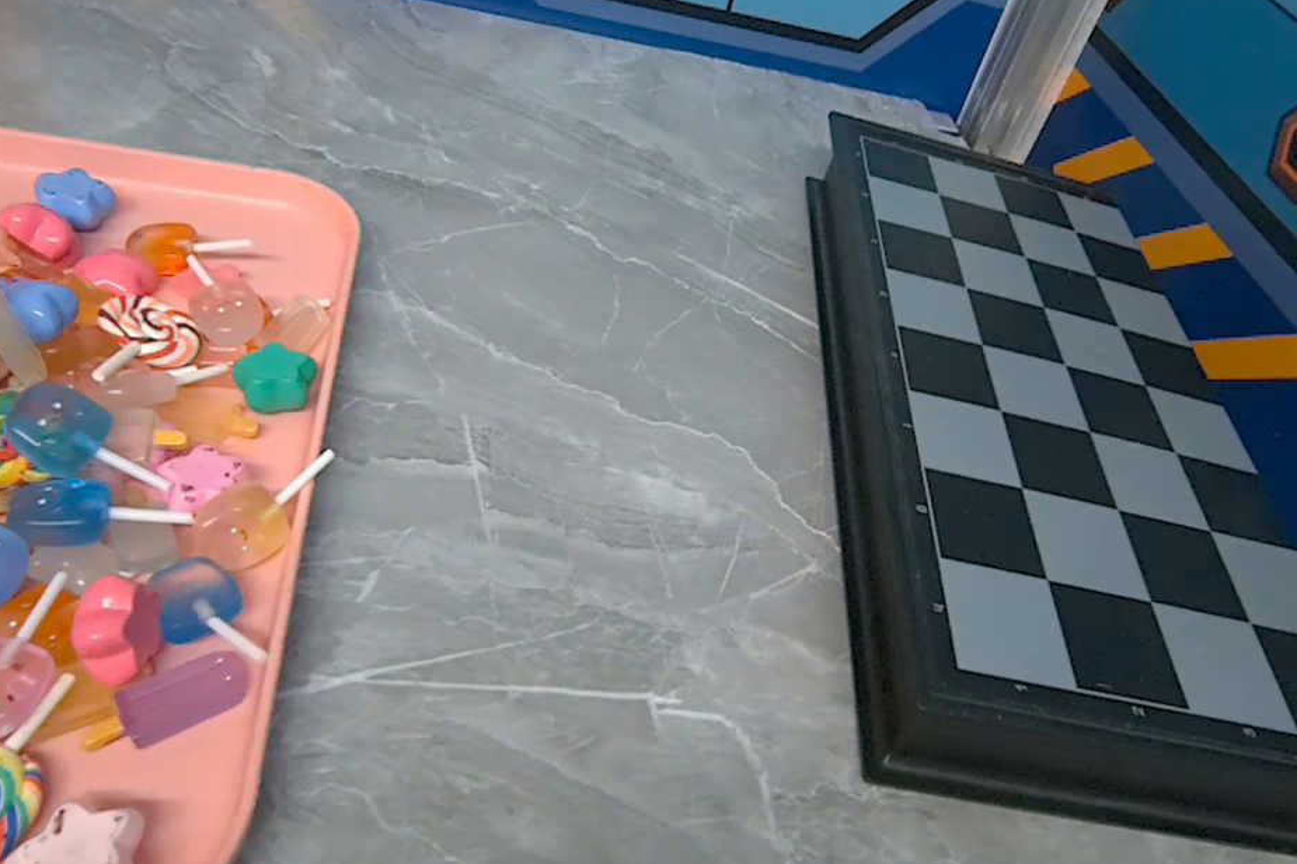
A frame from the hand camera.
Input: Give the depth of the chessboard relative to the camera. Measure in centimeters. Round it. Leave out the unit.
Output: 28
Input: How long is the chessboard from one end to the other (centimeters)? Round it. Leave out the unit.
Output: 29
